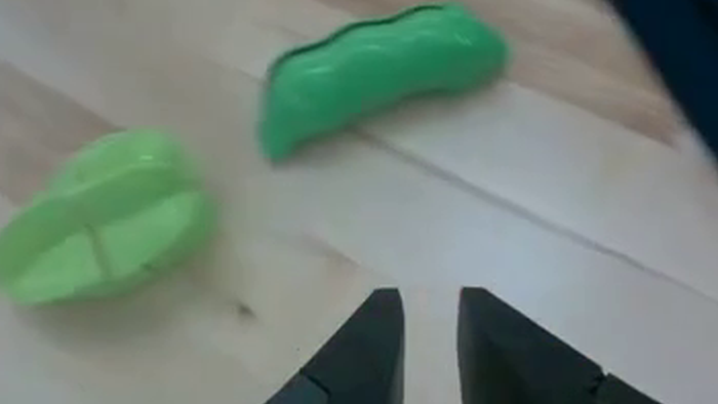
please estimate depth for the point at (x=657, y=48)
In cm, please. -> 23.8 cm
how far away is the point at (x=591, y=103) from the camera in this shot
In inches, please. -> 9.3 in
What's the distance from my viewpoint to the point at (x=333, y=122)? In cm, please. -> 23.7 cm
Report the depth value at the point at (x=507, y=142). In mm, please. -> 236 mm
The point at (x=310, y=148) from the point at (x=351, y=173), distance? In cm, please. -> 1.9 cm
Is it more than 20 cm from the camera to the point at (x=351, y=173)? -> yes
